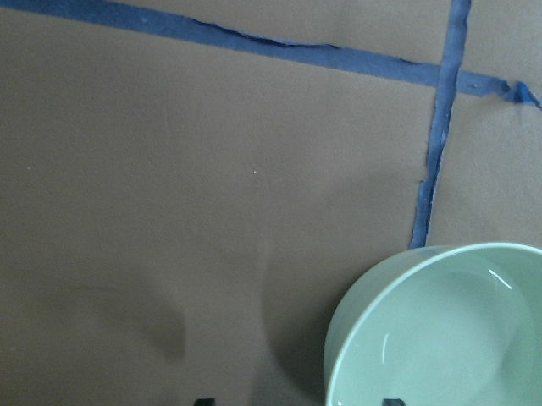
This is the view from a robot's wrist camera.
| the spot at <306, 221> distance from viewpoint (mm) | 179 |
| depth of the spot at <478, 97> (mm) | 183 |
| the spot at <525, 55> distance from viewpoint (mm) | 184 |
| the spot at <521, 262> depth from viewpoint (mm) | 162 |
| camera depth of the spot at <393, 226> (mm) | 185 |
| depth of the spot at <514, 188> (mm) | 191 |
